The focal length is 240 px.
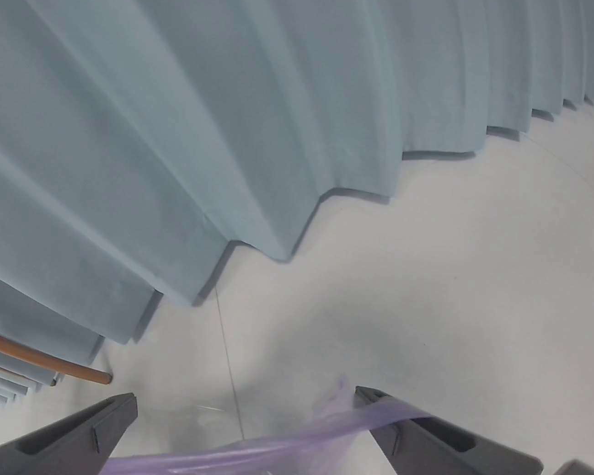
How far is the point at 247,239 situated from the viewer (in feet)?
1.314

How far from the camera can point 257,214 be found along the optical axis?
309 mm

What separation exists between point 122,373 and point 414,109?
0.774 meters

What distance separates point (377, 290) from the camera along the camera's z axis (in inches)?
13.13

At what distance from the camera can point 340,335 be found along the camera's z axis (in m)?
0.307

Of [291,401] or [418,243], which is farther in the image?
[418,243]

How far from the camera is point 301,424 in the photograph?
9.44 inches

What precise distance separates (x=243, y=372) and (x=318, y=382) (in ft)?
0.373

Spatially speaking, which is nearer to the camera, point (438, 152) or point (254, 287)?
point (254, 287)

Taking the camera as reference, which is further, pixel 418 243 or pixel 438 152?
pixel 438 152

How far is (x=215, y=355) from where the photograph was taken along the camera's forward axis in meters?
0.333

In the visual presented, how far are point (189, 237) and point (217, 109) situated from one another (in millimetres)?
212

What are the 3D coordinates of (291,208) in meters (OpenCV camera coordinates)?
(-0.008, -0.044, 0.362)

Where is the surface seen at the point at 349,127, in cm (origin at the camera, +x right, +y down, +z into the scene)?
(8.0, -16.1, 34.2)

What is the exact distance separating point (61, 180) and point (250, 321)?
1.082 ft

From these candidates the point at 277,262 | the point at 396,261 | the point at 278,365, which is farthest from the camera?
the point at 277,262

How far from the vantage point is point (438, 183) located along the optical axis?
0.423m

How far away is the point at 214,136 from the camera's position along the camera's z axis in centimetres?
22.3

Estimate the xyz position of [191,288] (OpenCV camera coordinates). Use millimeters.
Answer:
(-179, 84, 366)

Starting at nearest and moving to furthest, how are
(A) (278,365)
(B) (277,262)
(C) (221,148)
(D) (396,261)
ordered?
(C) (221,148)
(A) (278,365)
(D) (396,261)
(B) (277,262)

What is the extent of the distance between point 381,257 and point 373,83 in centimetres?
23.9

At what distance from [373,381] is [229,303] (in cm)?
26.6

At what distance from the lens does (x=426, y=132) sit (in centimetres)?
41.8
